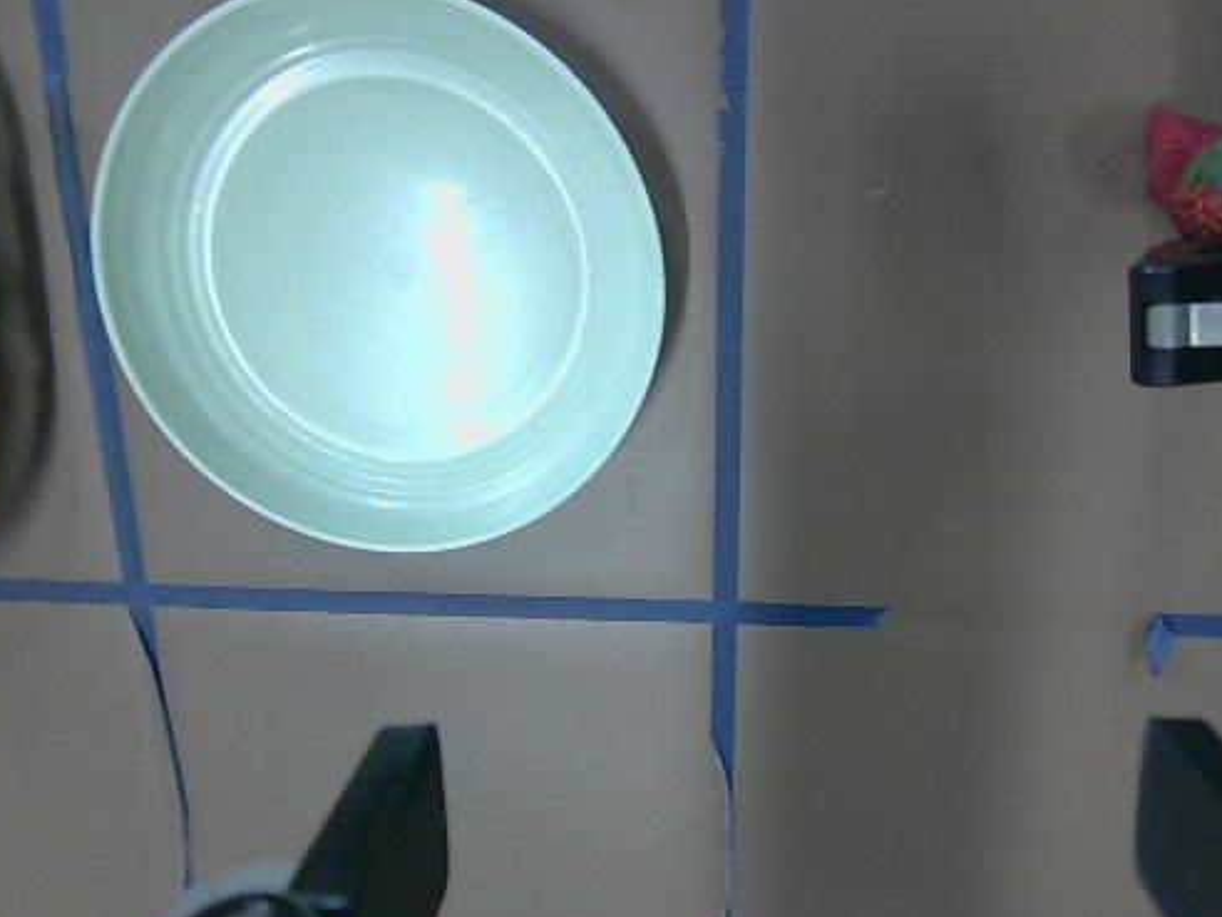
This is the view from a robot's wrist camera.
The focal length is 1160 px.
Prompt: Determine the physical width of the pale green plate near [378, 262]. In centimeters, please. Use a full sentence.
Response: The pale green plate near [378, 262] is approximately 19.9 cm in width.

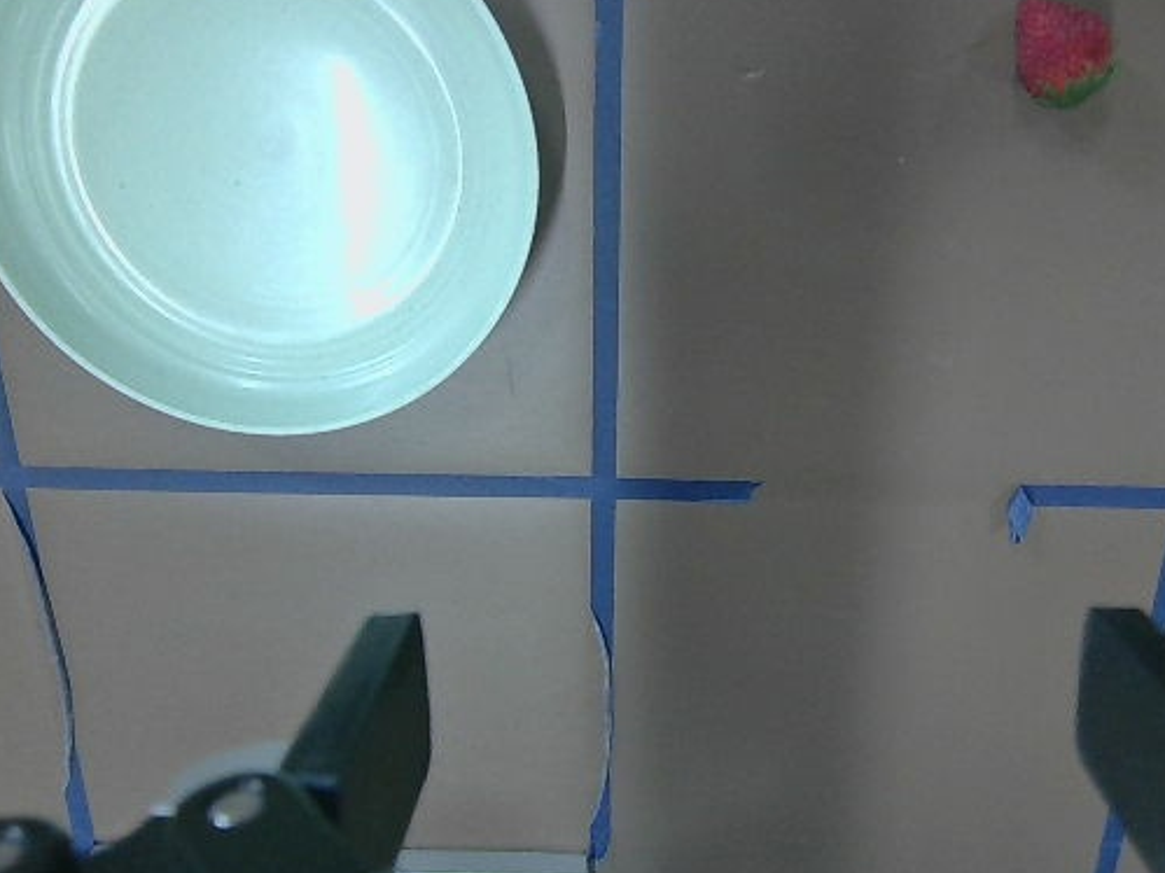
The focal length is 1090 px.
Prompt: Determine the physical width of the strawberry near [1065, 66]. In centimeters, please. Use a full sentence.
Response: The strawberry near [1065, 66] is approximately 3.0 cm in width.

